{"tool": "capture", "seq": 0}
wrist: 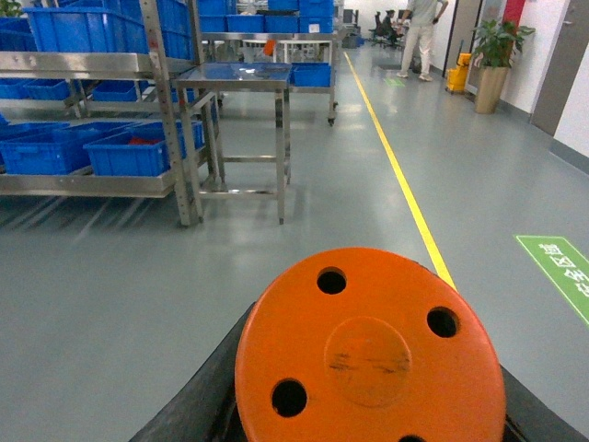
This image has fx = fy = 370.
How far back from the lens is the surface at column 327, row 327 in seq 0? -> 68 millimeters
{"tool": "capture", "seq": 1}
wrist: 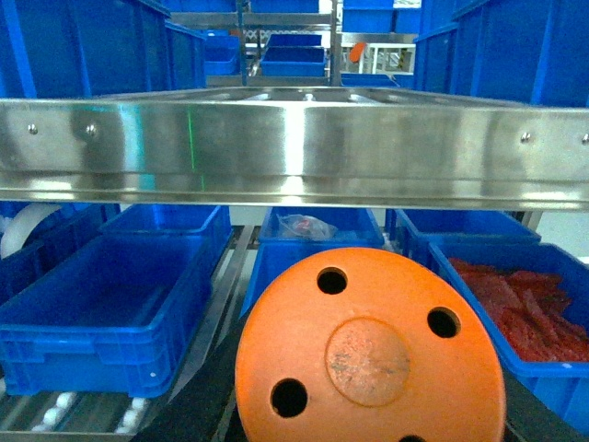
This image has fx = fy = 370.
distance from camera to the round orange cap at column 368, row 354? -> 64 millimeters
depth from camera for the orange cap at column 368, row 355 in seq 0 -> 66 millimeters
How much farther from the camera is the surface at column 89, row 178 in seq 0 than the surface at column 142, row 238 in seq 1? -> 757 millimeters
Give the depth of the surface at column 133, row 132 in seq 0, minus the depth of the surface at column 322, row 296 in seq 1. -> 2110 millimeters
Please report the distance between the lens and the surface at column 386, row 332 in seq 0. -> 67 millimeters
